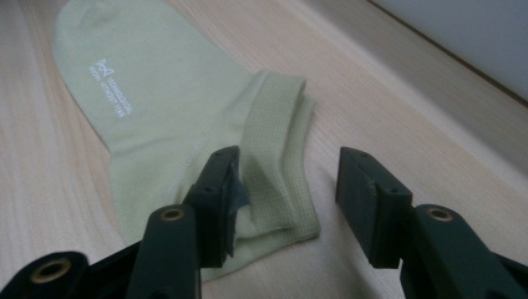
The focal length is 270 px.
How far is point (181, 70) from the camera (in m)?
0.155
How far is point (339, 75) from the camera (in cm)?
14.6
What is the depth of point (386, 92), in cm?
13.8
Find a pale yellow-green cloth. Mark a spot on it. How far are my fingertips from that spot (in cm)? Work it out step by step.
Where the fingertips would meet: at (284, 165), depth ≈ 11.2 cm
Pale yellow-green cloth: at (174, 105), depth ≈ 14.2 cm
Forward = object depth − fingertip depth = 14.2 − 11.2 = 3.0 cm
Right of the fingertips ≈ -5.5 cm
Down from the fingertips ≈ -3.0 cm
Total distance = √(forward² + right² + down²) = √(3.0² + (-5.5)² + (-3.0)²) = 6.9 cm
